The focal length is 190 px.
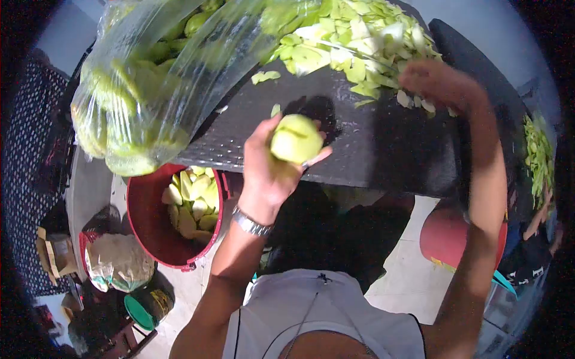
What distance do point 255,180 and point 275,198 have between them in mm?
39

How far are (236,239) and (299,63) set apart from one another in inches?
14.13

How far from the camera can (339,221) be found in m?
0.41

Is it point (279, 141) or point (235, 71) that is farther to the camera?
point (235, 71)

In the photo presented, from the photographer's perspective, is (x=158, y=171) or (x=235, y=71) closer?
(x=235, y=71)

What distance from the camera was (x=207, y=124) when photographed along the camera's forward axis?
33.9cm

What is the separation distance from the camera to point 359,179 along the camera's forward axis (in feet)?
1.08

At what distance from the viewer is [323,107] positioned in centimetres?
33.2

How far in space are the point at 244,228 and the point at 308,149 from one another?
0.494 feet

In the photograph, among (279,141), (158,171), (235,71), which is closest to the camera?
(279,141)

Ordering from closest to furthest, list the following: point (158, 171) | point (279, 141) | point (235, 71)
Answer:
point (279, 141) → point (235, 71) → point (158, 171)

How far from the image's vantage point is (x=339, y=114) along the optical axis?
0.33 m

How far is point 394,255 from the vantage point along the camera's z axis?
0.94m

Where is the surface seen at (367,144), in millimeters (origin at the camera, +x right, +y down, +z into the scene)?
(156, -64, 327)

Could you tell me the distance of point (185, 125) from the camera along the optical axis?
0.27 m

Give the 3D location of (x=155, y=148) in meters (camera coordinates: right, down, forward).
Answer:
(-0.199, -0.046, 0.228)

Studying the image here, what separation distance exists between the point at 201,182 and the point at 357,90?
0.70 m

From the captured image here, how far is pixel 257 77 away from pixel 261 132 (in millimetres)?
171

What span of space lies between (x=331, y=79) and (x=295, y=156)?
0.21m

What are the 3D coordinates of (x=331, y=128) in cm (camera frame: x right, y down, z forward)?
(8.3, -9.3, 32.8)

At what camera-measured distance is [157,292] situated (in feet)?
2.85

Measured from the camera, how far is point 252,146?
9.83 inches
